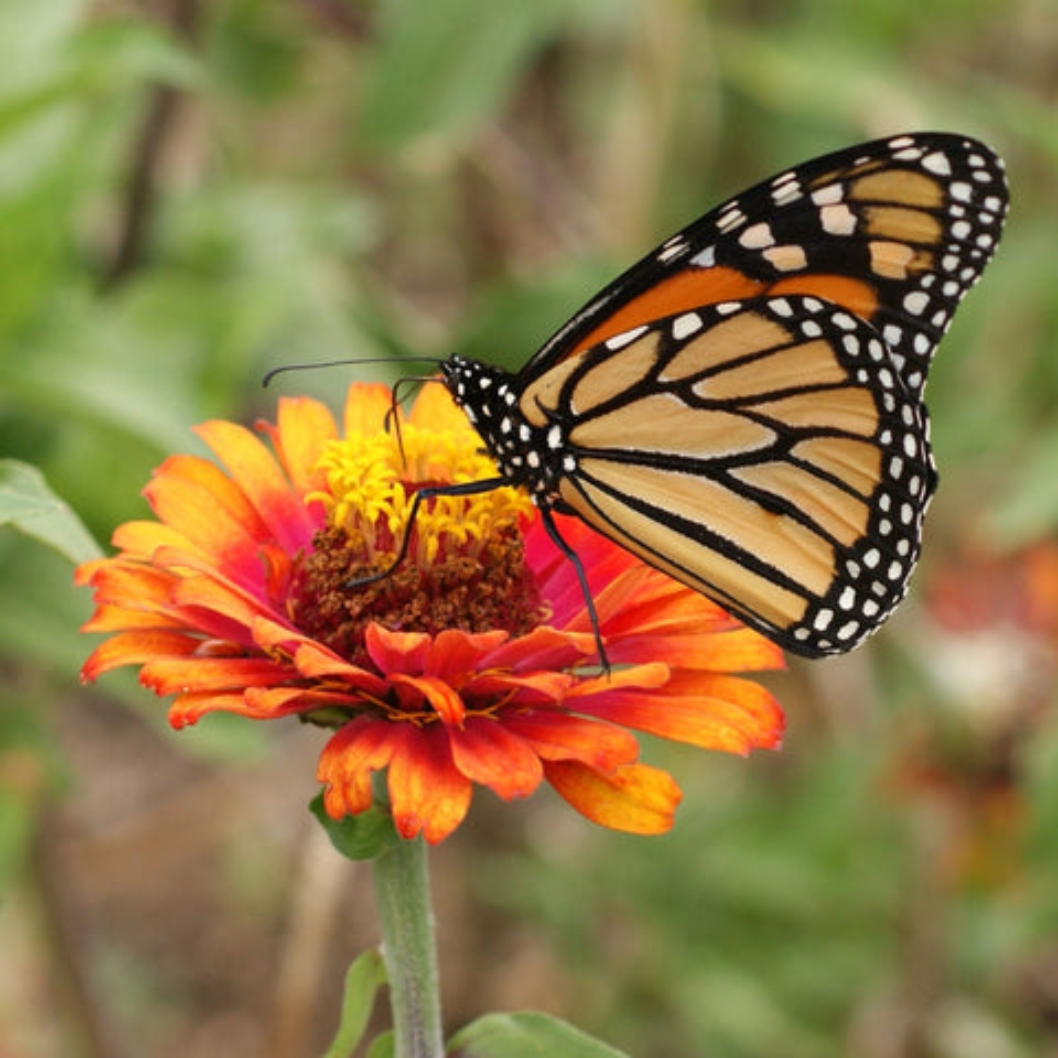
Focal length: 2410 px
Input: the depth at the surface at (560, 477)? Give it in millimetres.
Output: 220 mm
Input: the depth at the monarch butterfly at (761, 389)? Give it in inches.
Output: 9.0 in
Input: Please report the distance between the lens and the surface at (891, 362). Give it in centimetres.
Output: 22.4 cm
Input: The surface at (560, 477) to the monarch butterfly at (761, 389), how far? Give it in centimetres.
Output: 2.3 cm
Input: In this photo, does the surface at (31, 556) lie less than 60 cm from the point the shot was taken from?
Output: Yes
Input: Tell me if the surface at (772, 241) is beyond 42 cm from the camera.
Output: No
